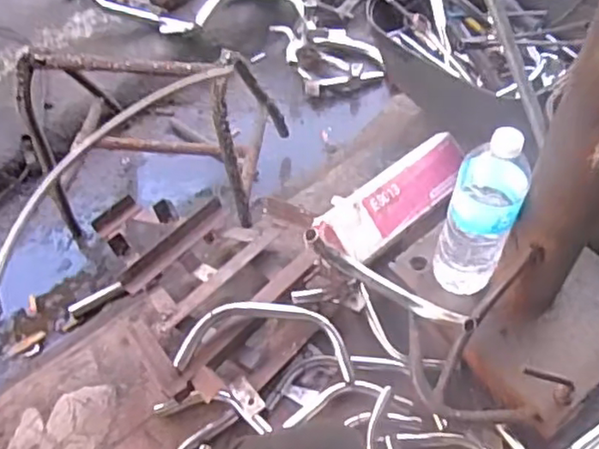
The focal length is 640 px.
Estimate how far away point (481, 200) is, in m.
0.731
